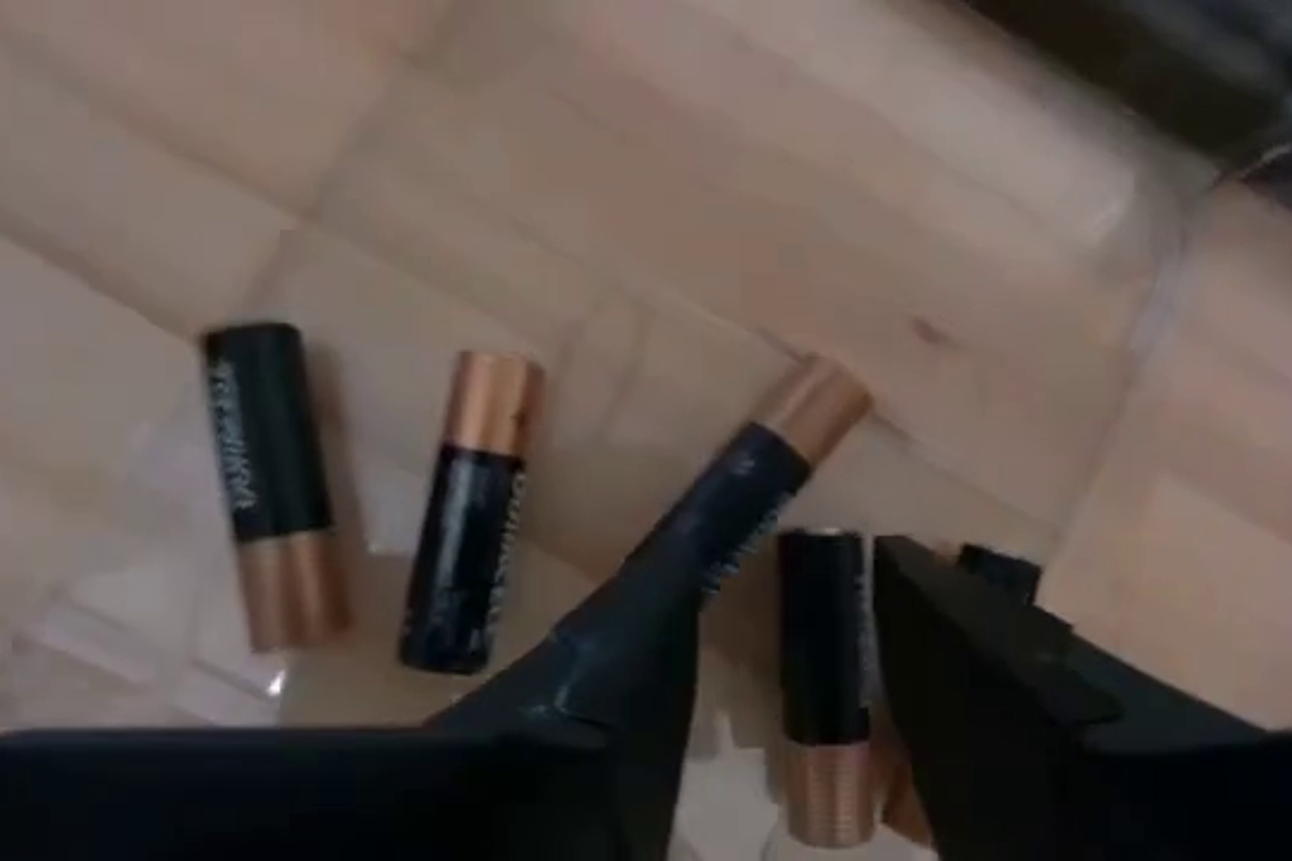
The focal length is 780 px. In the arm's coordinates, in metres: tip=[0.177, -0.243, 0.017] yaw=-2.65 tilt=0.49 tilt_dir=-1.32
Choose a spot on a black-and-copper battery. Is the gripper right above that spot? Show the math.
Black-and-copper battery: pixel (759, 489)
Where the gripper would land: (763, 563)
Error right in the image ≈ -0.001 m
Error up in the image ≈ 0.011 m
Image right, in the arm's axes = (cos(yaw), sin(yaw)) = (cos(-2.65), sin(-2.65)) = (-0.882, -0.472)
Image up, in the arm's axes = (-sin(yaw), cos(yaw)) = (0.472, -0.882)
Move = error right × image right + error up × image up = -0.001 × (-0.882, -0.472) + 0.011 × (0.472, -0.882) = (0.006, -0.009) m
Target = tip + move = (0.177, -0.243) + (0.006, -0.009) = (0.183, -0.252) m
Distance to move = √(0.006² + (-0.009)²) = 0.011 m
Lined up (within 0.02 m)? 0.011 < 0.02, so yes
